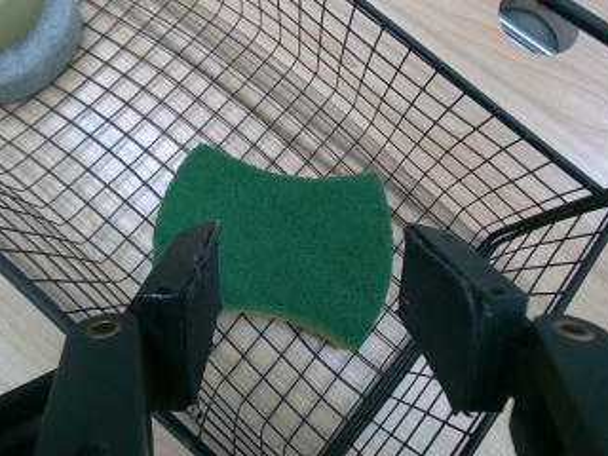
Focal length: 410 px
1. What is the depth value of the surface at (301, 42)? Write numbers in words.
Twenty-two centimetres
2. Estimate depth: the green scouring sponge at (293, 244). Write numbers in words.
Seventeen centimetres
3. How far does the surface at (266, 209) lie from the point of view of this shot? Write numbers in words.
Seventeen centimetres
